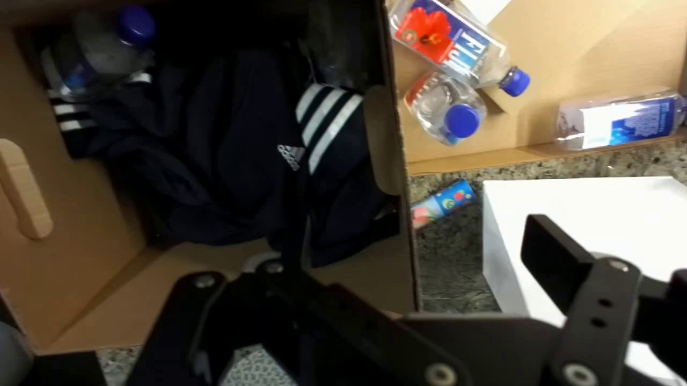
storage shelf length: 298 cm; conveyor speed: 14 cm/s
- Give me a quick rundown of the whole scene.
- Two open cardboard boxes sit on a speckled stone-like surface, one holding dark clothing with white stripes plus a clear bottle, the other holding clear plastic bottles. A small blue and pink item lies between the boxes, near a white box on the right. Black gripper parts cover the bottom of the frame.
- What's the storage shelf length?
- 298 cm
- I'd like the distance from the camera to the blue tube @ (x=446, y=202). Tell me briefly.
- The camera is separated from the blue tube @ (x=446, y=202) by 565 mm.
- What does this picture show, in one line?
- A wrist-camera view over open cardboard boxes with dark striped clothing and plastic bottles, next to a white box.
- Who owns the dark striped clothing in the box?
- Can't tell who owns it from the photo.
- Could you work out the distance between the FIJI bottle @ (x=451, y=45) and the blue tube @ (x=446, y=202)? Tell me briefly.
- Taking depth into account, the FIJI bottle @ (x=451, y=45) and the blue tube @ (x=446, y=202) are 221 mm apart.
